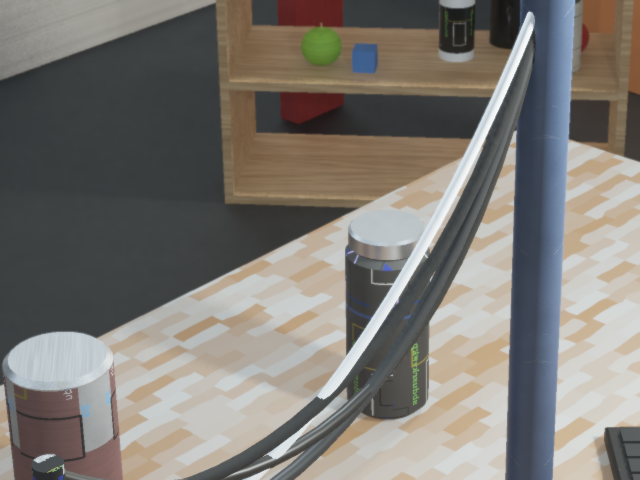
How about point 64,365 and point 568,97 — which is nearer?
point 568,97

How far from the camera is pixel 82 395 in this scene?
1217 millimetres

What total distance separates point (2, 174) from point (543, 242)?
2.426 metres

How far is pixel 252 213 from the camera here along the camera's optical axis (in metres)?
3.156

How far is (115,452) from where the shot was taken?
1261 mm

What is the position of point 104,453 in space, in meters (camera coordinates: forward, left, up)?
(1.248, 0.145, -0.144)

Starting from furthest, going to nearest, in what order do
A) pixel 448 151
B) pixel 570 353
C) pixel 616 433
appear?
pixel 448 151 → pixel 570 353 → pixel 616 433

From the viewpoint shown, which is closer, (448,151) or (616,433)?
(616,433)

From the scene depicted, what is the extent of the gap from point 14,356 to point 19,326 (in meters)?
1.601

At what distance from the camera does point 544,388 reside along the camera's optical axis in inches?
40.78

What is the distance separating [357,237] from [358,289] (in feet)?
0.128

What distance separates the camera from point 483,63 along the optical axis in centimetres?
314.3

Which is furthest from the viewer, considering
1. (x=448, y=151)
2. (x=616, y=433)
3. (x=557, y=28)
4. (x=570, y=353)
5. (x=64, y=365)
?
(x=448, y=151)

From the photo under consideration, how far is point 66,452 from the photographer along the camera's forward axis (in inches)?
48.47

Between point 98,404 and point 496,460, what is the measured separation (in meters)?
0.290

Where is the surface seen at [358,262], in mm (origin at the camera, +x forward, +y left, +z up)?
(1312, -27, -16)

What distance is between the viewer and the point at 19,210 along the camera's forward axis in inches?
125.31

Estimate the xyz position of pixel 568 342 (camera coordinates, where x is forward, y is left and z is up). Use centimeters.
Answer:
(146.3, -19.6, -8.1)

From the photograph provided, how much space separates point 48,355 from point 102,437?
66 millimetres

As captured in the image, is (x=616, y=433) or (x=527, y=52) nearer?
(x=527, y=52)

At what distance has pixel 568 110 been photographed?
3.173 ft

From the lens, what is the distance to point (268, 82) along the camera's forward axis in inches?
121.42

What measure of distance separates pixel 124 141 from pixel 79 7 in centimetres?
49.4
